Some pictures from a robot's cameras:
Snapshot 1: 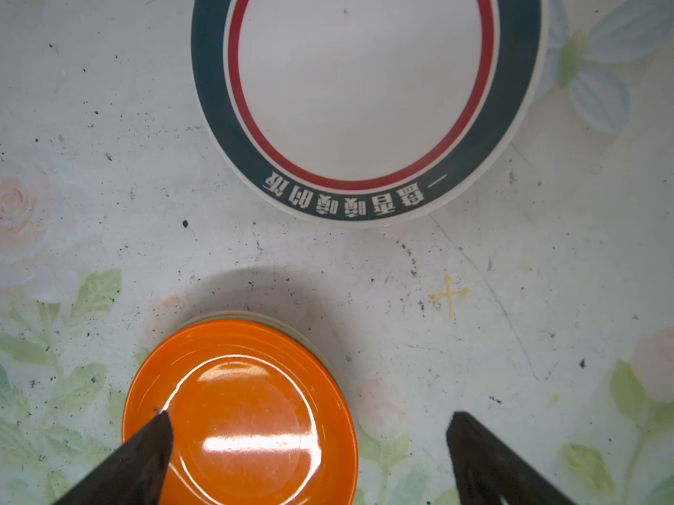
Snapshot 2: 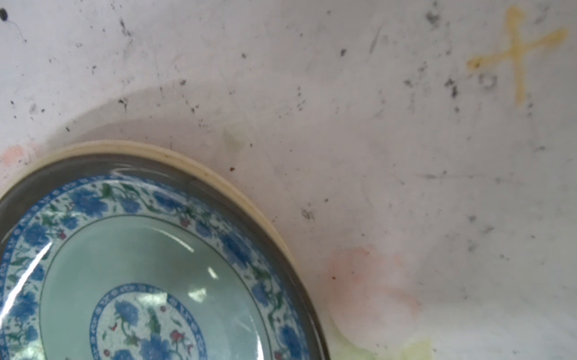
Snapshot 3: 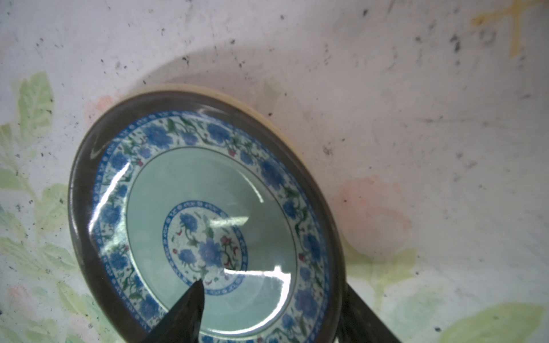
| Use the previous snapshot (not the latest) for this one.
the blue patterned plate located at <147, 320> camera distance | 11 cm |
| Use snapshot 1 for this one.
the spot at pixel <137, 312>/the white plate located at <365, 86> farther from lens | the spot at pixel <137, 312> |
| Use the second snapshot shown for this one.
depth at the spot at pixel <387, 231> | 12 cm |
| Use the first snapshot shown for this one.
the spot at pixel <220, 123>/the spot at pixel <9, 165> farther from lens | the spot at pixel <9, 165> |
